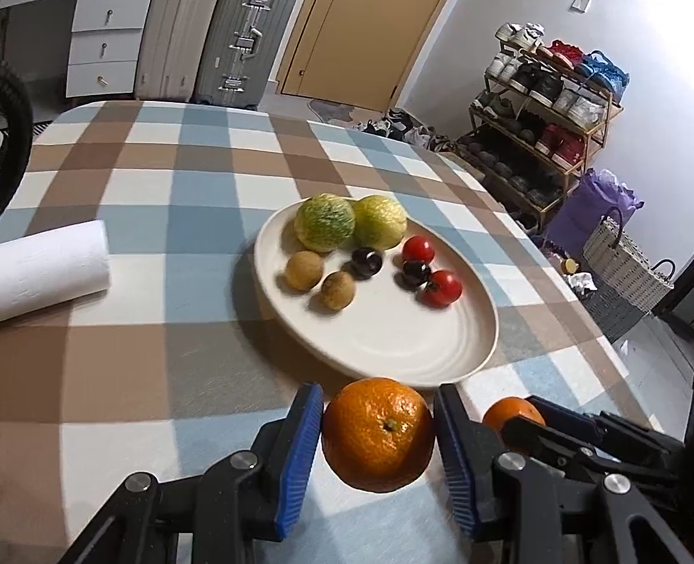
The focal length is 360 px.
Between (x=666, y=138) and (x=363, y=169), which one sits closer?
(x=363, y=169)

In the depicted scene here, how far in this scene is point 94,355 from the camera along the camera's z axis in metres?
0.17

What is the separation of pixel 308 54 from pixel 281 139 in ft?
6.90

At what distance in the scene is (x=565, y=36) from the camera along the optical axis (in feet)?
4.69

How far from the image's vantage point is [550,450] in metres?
0.15

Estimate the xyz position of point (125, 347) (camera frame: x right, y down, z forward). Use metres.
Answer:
(-0.131, 0.036, 0.181)

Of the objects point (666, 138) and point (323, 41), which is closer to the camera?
point (666, 138)

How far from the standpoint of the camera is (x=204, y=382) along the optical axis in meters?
0.19

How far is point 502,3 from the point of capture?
1.74m

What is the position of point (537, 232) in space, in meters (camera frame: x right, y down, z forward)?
(0.925, -0.251, 1.581)

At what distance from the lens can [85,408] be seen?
0.15 meters

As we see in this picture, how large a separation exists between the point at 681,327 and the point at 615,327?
1.51 metres

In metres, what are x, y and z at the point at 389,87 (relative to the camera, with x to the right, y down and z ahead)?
(0.302, -1.534, 2.533)

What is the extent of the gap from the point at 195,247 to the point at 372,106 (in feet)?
9.01

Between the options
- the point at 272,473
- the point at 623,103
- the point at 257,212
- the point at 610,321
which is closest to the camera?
the point at 272,473

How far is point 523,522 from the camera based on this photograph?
0.05m

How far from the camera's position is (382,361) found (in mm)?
239

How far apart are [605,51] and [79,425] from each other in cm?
226.9

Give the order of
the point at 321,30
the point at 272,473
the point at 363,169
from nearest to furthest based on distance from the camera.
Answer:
the point at 272,473 → the point at 363,169 → the point at 321,30

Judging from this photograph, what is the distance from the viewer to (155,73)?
129.6 centimetres

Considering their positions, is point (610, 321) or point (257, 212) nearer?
point (257, 212)

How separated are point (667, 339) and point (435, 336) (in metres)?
2.40

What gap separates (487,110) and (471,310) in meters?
1.76
